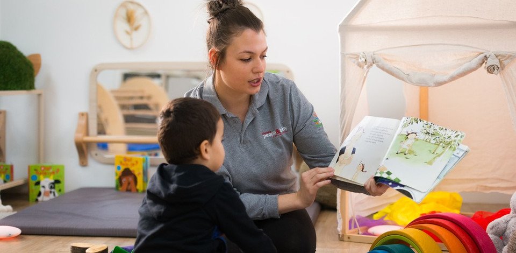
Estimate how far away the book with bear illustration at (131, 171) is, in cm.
356.1
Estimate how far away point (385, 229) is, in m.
2.78
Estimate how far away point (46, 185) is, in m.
3.59
